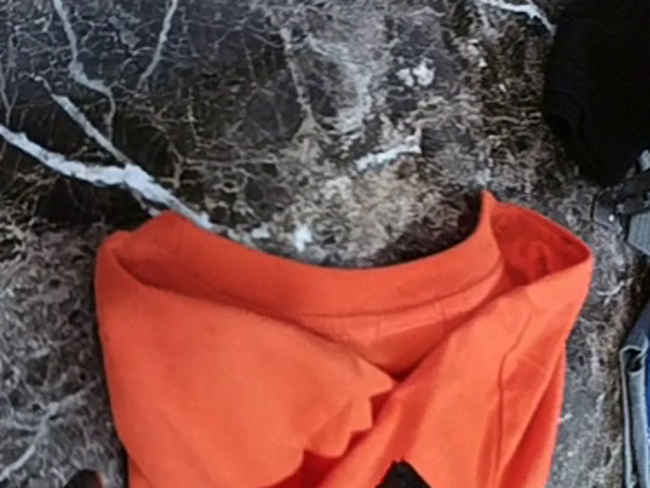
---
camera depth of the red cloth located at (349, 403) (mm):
194
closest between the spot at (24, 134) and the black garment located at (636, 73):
spot at (24, 134)
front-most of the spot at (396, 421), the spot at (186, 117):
spot at (186, 117)
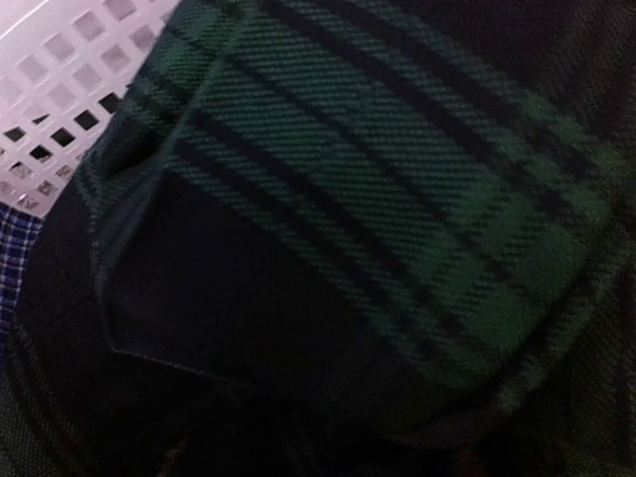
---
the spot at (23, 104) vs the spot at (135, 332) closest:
spot at (135, 332)
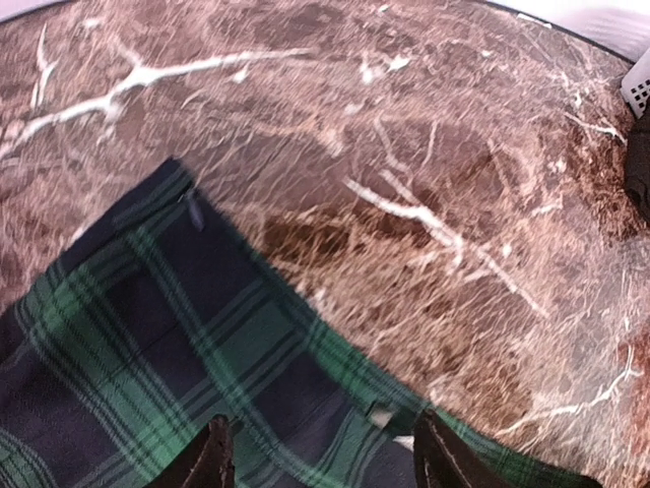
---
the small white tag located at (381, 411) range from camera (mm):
160
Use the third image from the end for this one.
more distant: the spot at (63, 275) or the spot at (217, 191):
spot at (217, 191)
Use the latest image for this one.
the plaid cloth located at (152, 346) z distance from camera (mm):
138
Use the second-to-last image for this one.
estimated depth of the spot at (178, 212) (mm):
70
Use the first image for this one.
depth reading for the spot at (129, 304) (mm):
139
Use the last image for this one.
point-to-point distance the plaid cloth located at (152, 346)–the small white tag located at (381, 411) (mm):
114
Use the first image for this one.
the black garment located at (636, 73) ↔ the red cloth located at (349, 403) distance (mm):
330
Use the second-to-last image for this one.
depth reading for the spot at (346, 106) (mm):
61
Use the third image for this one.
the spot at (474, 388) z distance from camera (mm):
180
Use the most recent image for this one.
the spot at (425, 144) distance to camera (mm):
199
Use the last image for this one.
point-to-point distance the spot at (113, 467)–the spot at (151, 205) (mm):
125
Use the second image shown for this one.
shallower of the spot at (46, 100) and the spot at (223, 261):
spot at (223, 261)
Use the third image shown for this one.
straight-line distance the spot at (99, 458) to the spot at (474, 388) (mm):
203
